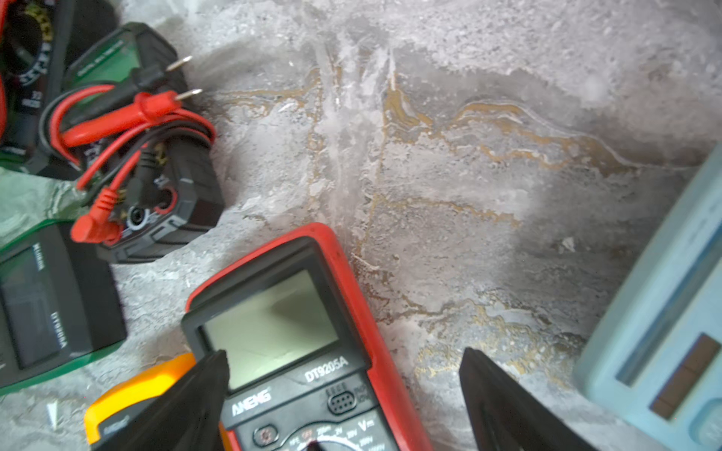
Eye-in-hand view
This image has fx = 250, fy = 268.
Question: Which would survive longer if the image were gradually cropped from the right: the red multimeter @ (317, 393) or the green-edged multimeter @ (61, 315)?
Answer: the green-edged multimeter

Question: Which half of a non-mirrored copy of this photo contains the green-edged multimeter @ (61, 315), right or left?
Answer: left

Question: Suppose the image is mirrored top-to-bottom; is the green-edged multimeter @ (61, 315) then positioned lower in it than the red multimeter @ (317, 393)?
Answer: yes

